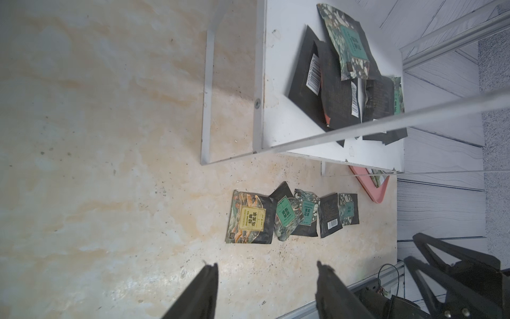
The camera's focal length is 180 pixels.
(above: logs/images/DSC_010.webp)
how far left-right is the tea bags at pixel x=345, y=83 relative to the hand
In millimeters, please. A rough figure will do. Right: 89 mm
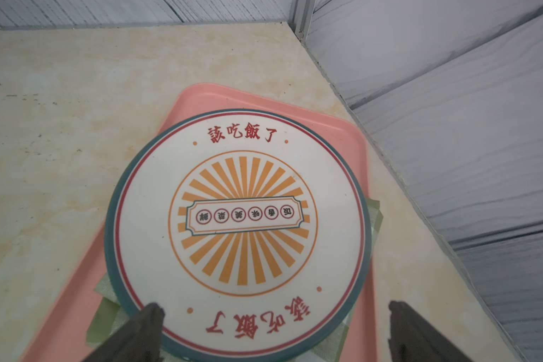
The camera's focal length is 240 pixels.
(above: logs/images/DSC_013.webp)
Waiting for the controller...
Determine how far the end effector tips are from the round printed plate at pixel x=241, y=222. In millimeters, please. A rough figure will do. 97 mm
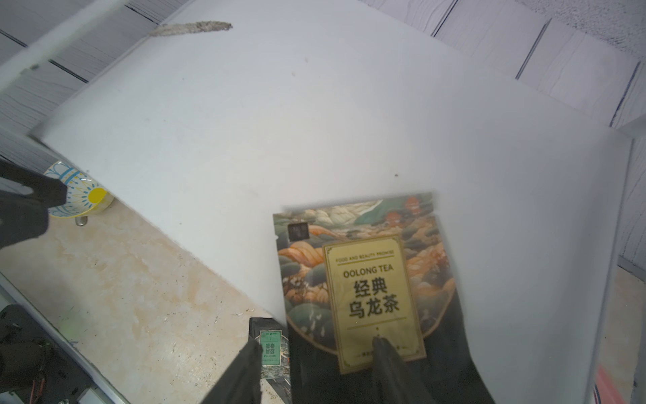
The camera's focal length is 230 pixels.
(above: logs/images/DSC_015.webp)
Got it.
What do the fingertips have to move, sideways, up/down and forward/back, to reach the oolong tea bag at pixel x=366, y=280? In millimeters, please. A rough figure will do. Right: 21 mm, up: 17 mm, forward: 17 mm
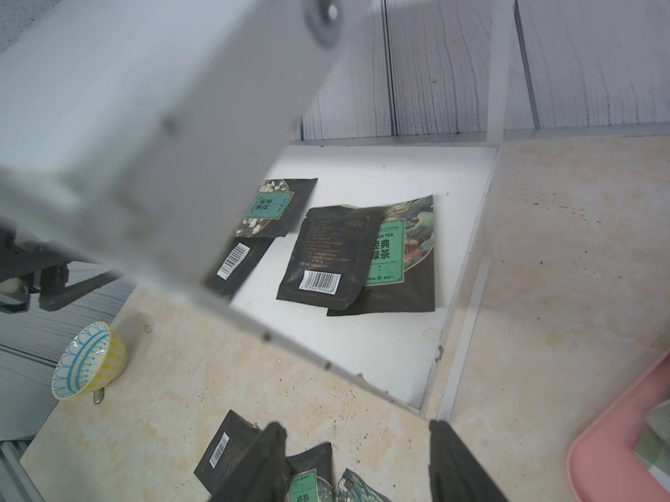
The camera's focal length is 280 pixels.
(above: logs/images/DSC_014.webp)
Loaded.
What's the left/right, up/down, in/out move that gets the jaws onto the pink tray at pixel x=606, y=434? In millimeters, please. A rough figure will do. Right: 214 mm, down: 142 mm, forward: 97 mm
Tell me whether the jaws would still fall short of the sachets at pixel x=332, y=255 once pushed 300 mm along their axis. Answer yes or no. No
